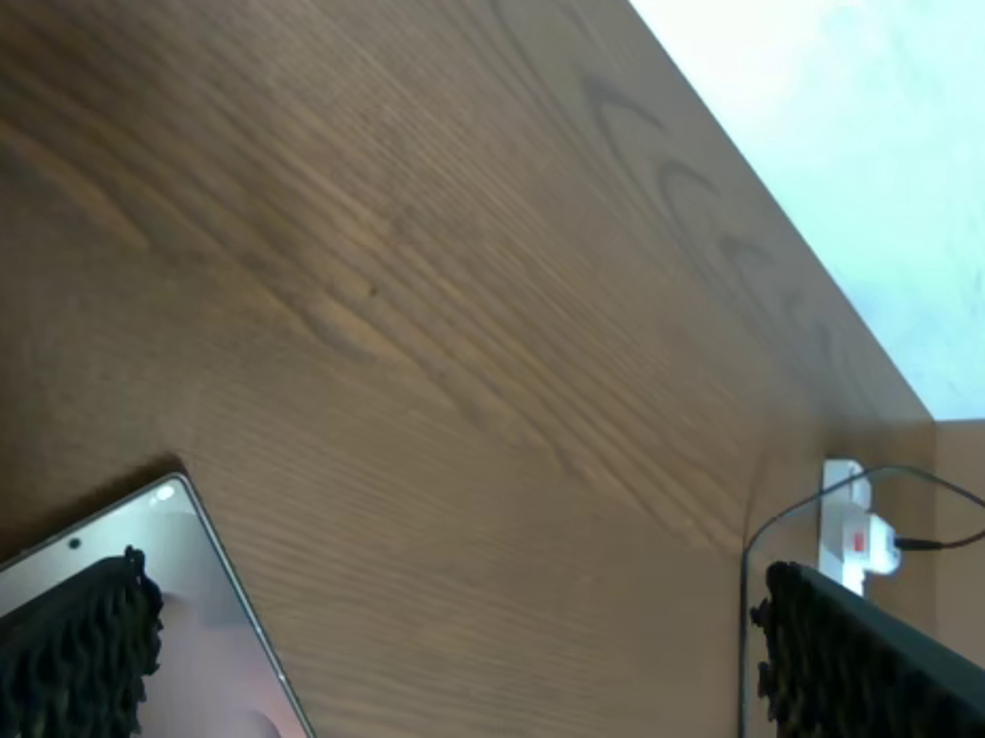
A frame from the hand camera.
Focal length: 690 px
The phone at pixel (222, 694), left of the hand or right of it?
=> left
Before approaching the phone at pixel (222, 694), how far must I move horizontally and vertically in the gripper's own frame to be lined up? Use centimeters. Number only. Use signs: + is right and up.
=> -9.2, -15.0
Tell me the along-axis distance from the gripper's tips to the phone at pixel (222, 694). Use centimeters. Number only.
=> 10.0
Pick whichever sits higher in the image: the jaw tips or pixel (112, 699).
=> the jaw tips
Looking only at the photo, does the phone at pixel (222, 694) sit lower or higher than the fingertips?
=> lower
